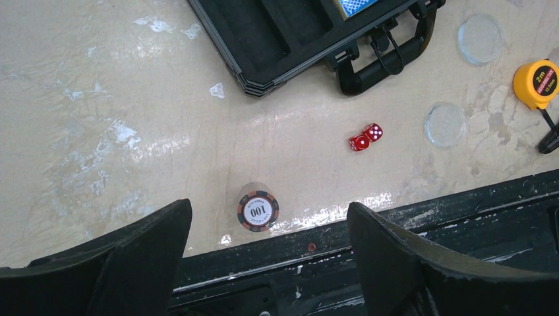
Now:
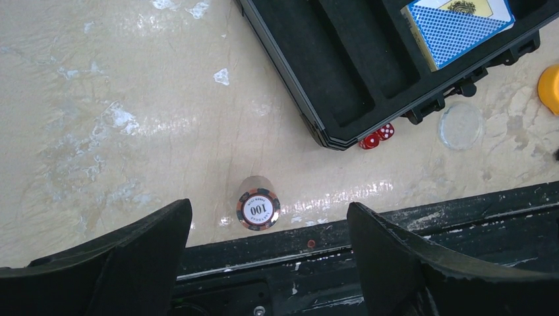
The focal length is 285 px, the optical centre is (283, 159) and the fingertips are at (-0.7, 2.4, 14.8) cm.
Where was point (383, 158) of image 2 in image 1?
[374, 159]
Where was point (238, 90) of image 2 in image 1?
[233, 102]
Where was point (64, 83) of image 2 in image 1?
[70, 104]
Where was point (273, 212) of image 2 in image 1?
[273, 213]
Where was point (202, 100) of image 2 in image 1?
[200, 113]
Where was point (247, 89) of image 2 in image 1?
[241, 100]
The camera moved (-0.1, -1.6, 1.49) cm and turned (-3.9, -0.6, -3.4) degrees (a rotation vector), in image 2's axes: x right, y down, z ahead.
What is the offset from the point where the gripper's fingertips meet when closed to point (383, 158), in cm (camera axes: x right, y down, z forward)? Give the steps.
In image 1: (374, 159)
Lens distortion: small
Without the rotation = (374, 159) rotated by (3.9, 0.6, 3.4) degrees = (378, 145)
Shift in y = 145 - 158 = -13 px
Pixels from centre = 145 - 159 = -14 px
Depth = (focal length × move down - pixels from centre × move ahead) / shift = (285 × (-1.6) - (-14) × 1.49) / (-13) = (-456 - (-20.86)) / (-13) = -435.14 / (-13) = 33.5 cm
Right of the camera = (x - centre x) × depth / focal length = (383 - 283) × 33.5 / 285 = 11.8 cm
Down from the camera = (y - centre y) × depth / focal length = (158 - 159) × 33.5 / 285 = -0.1 cm
Offset = (right, down, depth) - fingertips = (11.8, -0.1, 33.5) - (-0.7, 2.4, 14.8) = (12.5, -2.5, 18.7) cm
Between the fingers? no
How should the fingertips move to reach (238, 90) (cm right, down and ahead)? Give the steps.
In image 1: (233, 102)
Lens distortion: small
Without the rotation = (233, 102) rotated by (3.9, 0.6, 3.4) degrees = (239, 79)
Shift in y = 79 - 90 = -11 px
Pixels from centre = 79 - 159 = -80 px
Depth = (focal length × move down - pixels from centre × move ahead) / shift = (285 × (-1.6) - (-80) × 1.49) / (-11) = (-456 - (-119.2)) / (-11) = -336.8 / (-11) = 30.6 cm
Right of the camera = (x - centre x) × depth / focal length = (238 - 283) × 30.6 / 285 = -4.8 cm
Down from the camera = (y - centre y) × depth / focal length = (90 - 159) × 30.6 / 285 = -7.4 cm
Offset = (right, down, depth) - fingertips = (-4.8, -7.4, 30.6) - (-0.7, 2.4, 14.8) = (-4.1, -9.8, 15.8) cm
Between the fingers? no
